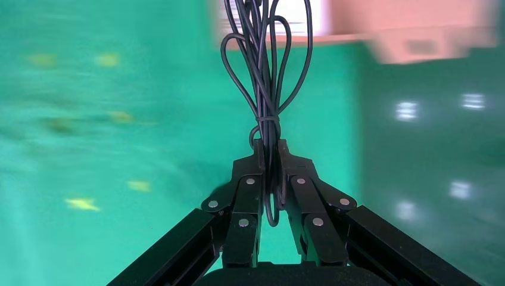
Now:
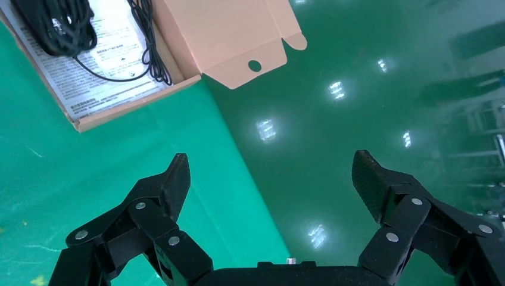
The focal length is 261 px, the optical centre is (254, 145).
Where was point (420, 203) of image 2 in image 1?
on the gripper
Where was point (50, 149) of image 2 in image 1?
[189, 59]
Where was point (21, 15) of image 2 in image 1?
out of view
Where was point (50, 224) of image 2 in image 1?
[163, 136]
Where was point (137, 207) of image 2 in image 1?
on the gripper
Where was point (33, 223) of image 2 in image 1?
[149, 128]
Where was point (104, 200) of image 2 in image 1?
[216, 133]
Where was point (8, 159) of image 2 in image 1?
[151, 53]
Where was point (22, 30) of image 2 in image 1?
out of view
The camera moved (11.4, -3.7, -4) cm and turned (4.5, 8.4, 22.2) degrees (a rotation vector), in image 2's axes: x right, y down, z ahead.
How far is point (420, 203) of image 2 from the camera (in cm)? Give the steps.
Match in image 1: it moves with the camera, so can't triangulate
Depth by eye ≈ 9.8 cm
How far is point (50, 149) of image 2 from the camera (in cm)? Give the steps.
Match in image 1: (189, 59)
Lens distortion: small
With the camera's turn undone = (189, 59) rotated by (-4.5, -8.4, -22.2) degrees = (124, 116)
Shift in x = 124 - 50 = 74 px
Pixels from centre = 124 - 254 = -130 px
Depth = (focal length × move right - pixels from centre × move ahead) / shift = (261 × 11.4 - (-130) × (-4)) / 74 = (2975.4 - 520) / 74 = 2455.4 / 74 = 33.2 cm
